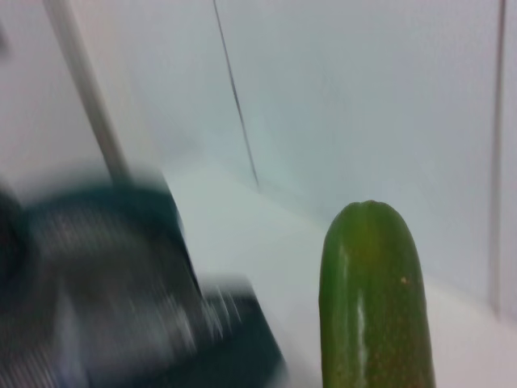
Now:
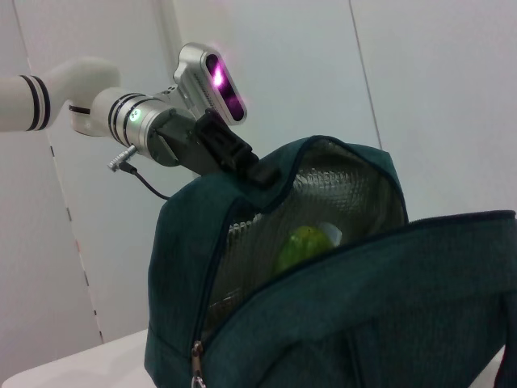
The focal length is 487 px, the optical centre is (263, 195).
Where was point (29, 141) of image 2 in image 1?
out of view
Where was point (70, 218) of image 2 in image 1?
out of view
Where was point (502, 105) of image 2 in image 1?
[339, 93]
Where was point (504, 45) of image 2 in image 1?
[340, 28]
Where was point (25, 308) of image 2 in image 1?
out of view
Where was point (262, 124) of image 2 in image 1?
[115, 29]
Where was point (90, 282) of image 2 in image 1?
out of view
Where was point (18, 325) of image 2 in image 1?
out of view
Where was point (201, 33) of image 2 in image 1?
out of view
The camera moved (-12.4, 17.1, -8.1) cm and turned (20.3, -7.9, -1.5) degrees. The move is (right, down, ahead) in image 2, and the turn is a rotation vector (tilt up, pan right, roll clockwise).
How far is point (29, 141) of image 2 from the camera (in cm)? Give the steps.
Same point in image 1: out of view, so can't triangulate
Depth ≈ 138.5 cm
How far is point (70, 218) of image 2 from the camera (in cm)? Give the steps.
Same point in image 1: out of view, so can't triangulate
Depth ≈ 142.2 cm
